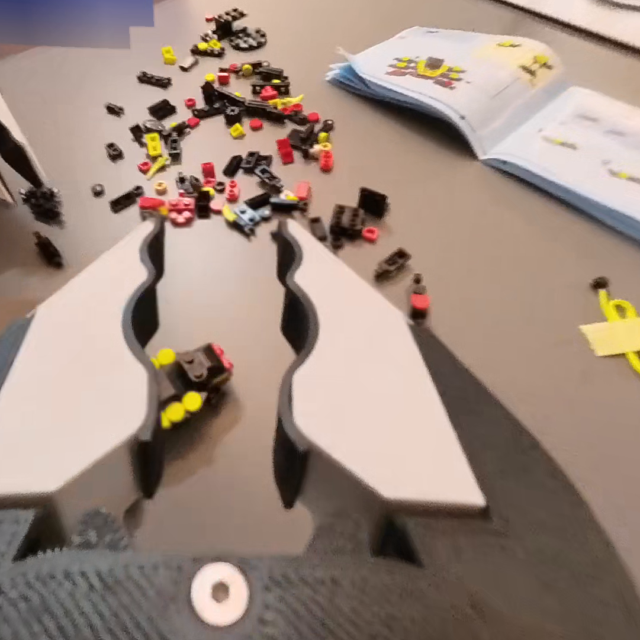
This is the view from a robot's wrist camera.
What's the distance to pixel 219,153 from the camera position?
About 11.9 inches.
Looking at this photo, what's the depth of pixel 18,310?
About 9.1 inches.
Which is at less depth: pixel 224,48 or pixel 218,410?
Pixel 218,410.
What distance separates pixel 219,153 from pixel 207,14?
About 7.5 inches.
